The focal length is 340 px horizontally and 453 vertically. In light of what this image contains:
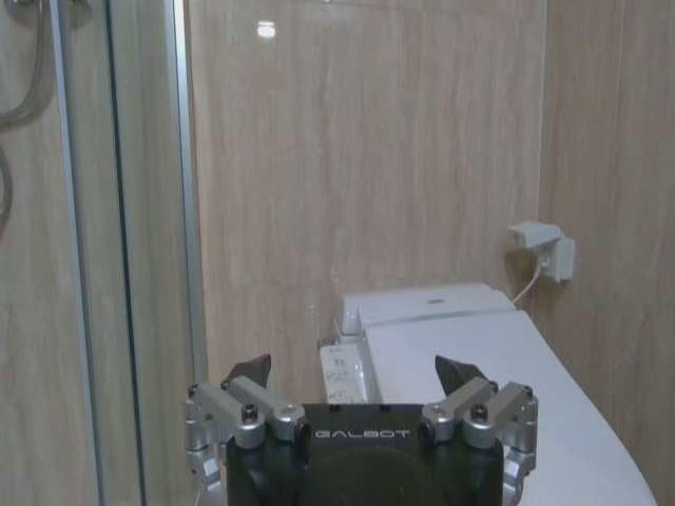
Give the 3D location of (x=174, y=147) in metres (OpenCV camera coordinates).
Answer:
(-0.441, -0.220, 0.901)

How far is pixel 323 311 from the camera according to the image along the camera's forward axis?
40.88 inches

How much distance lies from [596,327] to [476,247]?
36.1 centimetres

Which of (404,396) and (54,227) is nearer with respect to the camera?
(404,396)

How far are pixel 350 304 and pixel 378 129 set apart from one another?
41.0 cm

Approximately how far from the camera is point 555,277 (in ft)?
3.36

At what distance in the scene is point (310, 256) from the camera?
3.351 feet

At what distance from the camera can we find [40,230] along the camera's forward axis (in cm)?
90.1

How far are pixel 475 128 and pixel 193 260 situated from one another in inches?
35.15

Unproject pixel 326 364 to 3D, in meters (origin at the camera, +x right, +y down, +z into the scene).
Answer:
(-0.035, 0.178, 0.770)

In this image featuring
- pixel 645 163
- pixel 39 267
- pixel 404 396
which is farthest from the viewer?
pixel 39 267

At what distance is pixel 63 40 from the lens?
65.5 centimetres

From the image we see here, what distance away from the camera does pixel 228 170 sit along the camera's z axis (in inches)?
38.13

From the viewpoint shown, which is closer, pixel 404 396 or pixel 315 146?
pixel 404 396

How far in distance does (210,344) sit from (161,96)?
0.52 m

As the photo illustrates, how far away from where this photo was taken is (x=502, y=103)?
42.62 inches

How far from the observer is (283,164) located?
0.99 meters

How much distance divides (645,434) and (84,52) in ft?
5.11

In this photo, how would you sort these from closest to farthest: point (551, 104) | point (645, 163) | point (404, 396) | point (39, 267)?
point (404, 396) < point (645, 163) < point (39, 267) < point (551, 104)

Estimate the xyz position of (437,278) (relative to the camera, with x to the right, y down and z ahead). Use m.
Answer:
(0.306, 0.049, 1.100)

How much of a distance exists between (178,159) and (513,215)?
1.02 m

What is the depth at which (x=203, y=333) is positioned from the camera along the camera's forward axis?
0.97m
